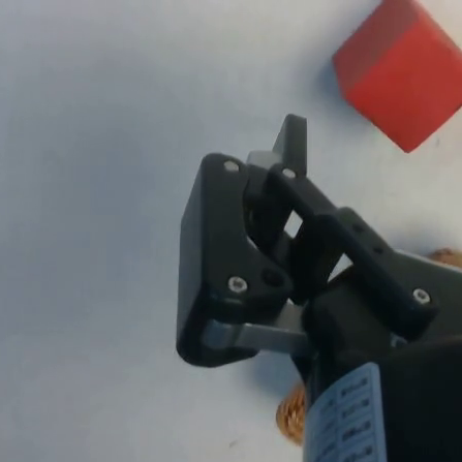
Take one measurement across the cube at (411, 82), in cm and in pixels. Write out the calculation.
Real span ≈ 6.7 cm
Opposite edges: (359, 26), (447, 120)
Span in pixels = √((447 - 359)² + (120 - 26)²) = 129 px
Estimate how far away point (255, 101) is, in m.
0.348
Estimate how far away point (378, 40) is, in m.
0.299
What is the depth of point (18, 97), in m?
0.336
